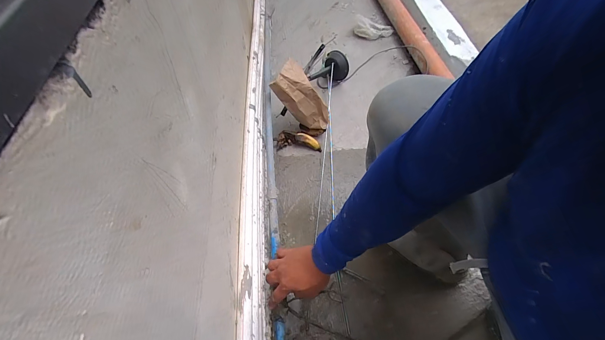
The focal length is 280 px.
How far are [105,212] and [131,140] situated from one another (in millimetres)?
61

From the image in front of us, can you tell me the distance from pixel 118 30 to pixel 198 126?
0.178 m

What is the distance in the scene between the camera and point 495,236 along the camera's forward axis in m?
0.319

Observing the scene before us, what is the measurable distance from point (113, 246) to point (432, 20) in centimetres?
163.8

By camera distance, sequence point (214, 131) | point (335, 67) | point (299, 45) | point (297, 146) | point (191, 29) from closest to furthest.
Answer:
point (191, 29) → point (214, 131) → point (297, 146) → point (335, 67) → point (299, 45)

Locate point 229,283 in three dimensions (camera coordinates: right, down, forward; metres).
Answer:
(-0.118, 0.184, 0.455)

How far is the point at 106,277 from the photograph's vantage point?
0.553ft

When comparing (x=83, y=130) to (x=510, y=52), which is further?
(x=510, y=52)

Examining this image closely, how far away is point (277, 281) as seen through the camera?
0.571 metres

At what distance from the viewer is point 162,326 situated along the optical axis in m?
0.238

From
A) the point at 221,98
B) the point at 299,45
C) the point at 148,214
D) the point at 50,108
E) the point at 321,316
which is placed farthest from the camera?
the point at 299,45

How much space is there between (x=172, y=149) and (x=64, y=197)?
143mm

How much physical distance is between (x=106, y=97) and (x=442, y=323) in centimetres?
78.1

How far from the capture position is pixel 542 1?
0.201 m

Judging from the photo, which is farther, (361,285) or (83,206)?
(361,285)

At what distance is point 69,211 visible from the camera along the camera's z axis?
14.5 cm

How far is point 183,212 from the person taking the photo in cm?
30.1

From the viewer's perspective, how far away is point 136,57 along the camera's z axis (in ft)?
0.721

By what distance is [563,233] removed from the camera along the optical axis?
216 mm

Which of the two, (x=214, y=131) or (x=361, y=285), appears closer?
(x=214, y=131)

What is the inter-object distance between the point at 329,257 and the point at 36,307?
0.418 meters

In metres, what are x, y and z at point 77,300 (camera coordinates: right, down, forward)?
(-0.117, 0.068, 0.147)

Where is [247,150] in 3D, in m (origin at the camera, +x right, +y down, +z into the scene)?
(-0.129, -0.046, 0.660)
